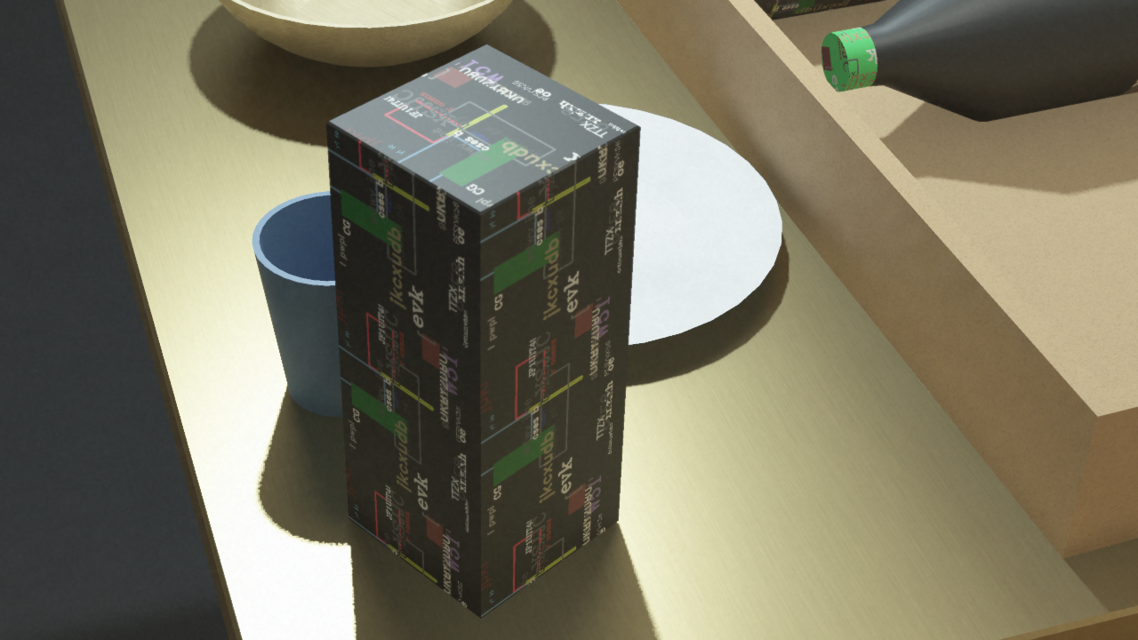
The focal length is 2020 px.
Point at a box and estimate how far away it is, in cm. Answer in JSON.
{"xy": [483, 319], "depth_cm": 68.4}
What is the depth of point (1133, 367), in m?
0.900
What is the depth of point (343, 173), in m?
0.704
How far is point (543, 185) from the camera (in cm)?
67.5
